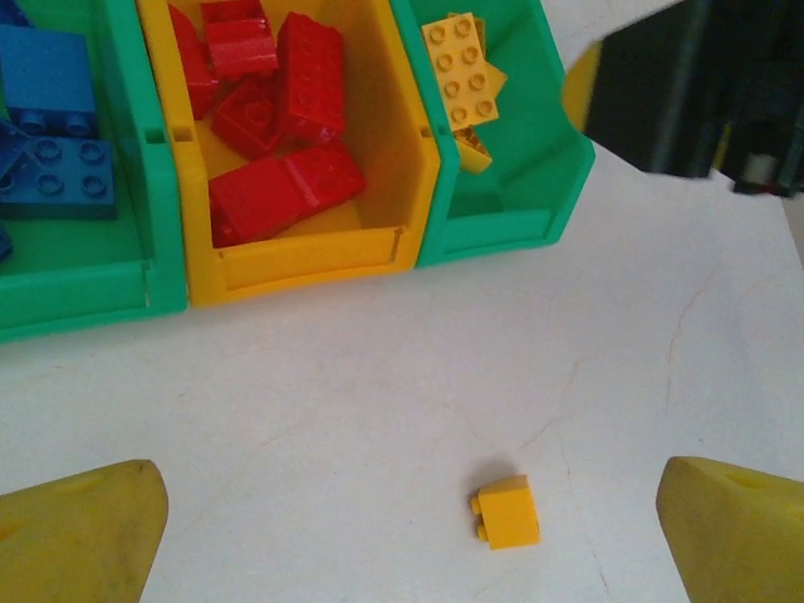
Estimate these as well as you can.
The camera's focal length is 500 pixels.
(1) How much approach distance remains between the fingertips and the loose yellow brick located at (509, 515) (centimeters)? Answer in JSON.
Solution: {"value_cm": 13.2}
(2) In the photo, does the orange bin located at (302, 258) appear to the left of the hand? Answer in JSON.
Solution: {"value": true}
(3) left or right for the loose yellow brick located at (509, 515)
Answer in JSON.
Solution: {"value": "right"}
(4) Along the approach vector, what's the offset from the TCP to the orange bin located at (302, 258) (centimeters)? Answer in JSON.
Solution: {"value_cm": 15.1}
